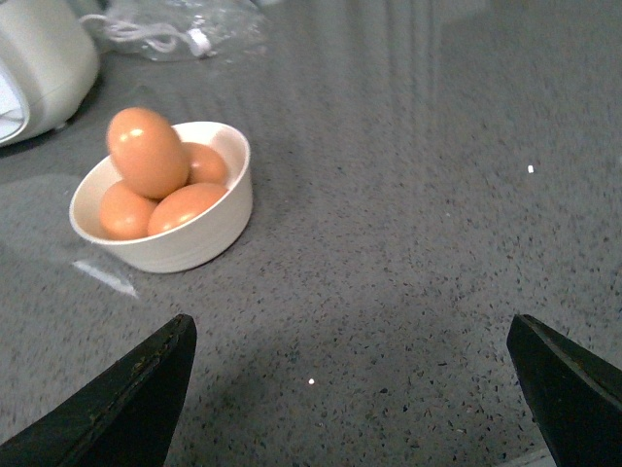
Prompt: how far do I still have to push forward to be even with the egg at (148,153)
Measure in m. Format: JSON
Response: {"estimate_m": 0.143}

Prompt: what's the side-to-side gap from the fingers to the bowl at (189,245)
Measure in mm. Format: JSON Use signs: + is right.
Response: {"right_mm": -80}

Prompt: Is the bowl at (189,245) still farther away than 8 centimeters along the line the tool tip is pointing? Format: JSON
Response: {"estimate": true}

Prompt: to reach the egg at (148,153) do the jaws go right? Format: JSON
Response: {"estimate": false}

